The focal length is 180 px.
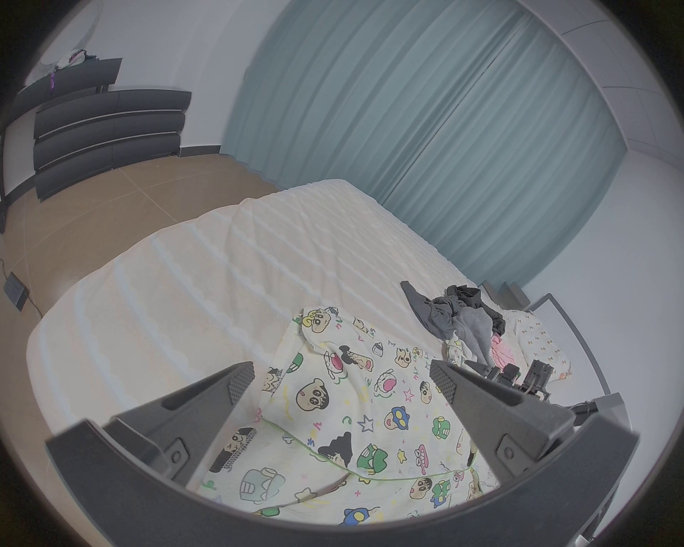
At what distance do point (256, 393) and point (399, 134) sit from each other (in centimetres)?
158.7

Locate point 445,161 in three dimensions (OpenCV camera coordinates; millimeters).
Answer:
(771, -829, 1130)

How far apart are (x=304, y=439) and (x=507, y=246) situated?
1963 mm

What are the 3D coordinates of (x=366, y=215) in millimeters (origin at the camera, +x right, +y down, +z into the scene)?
(120, -271, 845)

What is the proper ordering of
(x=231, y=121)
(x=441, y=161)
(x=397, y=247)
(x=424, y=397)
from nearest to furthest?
(x=424, y=397), (x=397, y=247), (x=441, y=161), (x=231, y=121)

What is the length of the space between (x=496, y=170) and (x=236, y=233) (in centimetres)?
170.9

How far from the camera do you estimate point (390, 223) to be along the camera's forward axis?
101.6 centimetres

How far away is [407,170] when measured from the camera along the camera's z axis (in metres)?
1.245

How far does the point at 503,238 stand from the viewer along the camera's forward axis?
4.194ft

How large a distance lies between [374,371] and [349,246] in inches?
14.21

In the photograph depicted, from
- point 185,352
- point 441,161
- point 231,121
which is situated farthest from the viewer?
point 231,121

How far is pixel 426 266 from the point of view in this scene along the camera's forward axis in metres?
0.816

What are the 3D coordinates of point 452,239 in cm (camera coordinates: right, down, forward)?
(95.1, -28.8, 142.5)

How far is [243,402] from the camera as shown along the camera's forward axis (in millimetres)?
167

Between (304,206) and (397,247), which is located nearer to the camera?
(304,206)

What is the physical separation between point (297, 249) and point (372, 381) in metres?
0.309

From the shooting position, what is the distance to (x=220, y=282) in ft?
0.837

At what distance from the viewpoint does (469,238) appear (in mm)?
1373

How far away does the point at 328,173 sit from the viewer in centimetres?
141.8

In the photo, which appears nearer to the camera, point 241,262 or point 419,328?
point 241,262

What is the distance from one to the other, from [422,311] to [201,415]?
518mm

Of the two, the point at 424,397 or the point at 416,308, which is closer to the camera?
the point at 424,397

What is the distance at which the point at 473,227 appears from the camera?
131.7 centimetres
